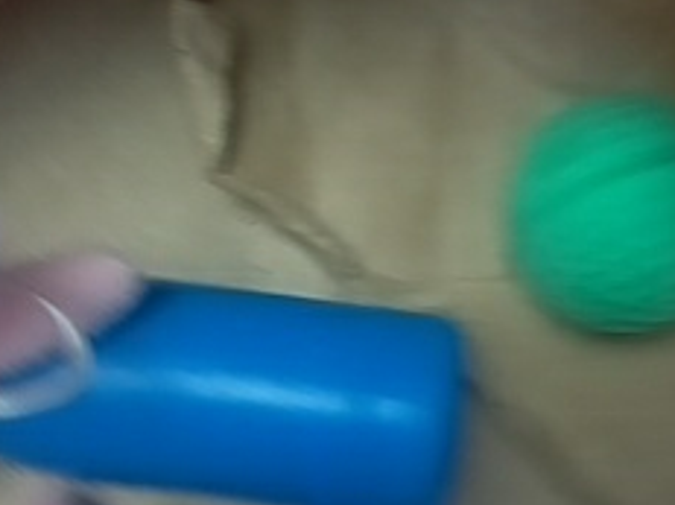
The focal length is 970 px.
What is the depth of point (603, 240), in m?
0.140
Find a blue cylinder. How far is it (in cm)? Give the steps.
Position in the image: (241, 398)
Edges: (35, 366), (463, 428)
Span in the image = √((463 − 35)² + (428 − 366)²) = 432 px
True span ≈ 5.9 cm
Distance = focal length × true span ÷ span in the image = 970 × 5.9 ÷ 432 = 13.2 cm
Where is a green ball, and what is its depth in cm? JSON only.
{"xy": [620, 214], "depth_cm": 13.9}
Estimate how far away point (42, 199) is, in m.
0.156
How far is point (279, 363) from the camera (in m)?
0.136
